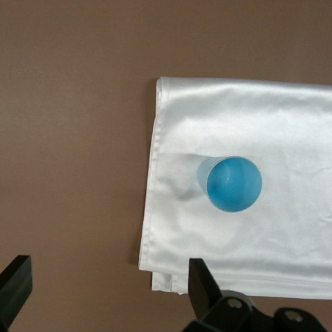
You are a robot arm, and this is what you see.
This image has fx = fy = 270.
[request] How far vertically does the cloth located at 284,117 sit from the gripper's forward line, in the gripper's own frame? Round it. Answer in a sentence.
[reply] I'd say 0.12 meters up.
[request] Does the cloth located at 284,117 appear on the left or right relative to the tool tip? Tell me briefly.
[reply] Hmm, right.
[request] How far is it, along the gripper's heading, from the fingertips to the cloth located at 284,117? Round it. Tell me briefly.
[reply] 0.27 meters along the approach axis.
